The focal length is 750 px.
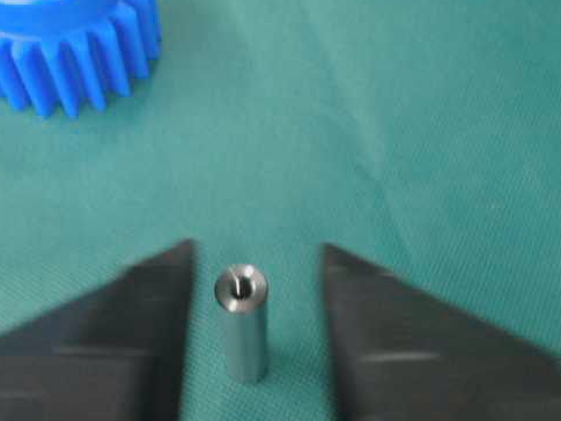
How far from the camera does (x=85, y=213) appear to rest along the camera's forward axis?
0.228 m

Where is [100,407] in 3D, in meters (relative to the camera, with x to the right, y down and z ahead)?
(-0.021, 0.023, 0.086)

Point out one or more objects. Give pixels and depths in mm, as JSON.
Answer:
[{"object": "upright shaft", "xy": [242, 322], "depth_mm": 162}]

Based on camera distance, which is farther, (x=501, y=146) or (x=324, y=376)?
(x=501, y=146)

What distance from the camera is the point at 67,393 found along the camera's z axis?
0.275ft

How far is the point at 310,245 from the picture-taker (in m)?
0.223

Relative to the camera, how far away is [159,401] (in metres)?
0.121

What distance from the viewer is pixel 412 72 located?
25.8 centimetres

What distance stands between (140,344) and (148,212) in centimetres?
12.8

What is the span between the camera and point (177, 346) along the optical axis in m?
0.133

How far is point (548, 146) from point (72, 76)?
0.153m

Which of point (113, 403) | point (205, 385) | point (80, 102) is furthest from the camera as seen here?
point (80, 102)

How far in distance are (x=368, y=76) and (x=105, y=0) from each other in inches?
3.52

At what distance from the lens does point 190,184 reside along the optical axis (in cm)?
23.4

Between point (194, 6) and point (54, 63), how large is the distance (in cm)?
6.7

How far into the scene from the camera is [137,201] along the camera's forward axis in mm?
230

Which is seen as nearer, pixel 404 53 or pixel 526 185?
pixel 526 185

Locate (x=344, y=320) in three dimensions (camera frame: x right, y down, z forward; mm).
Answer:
(11, 19, 131)
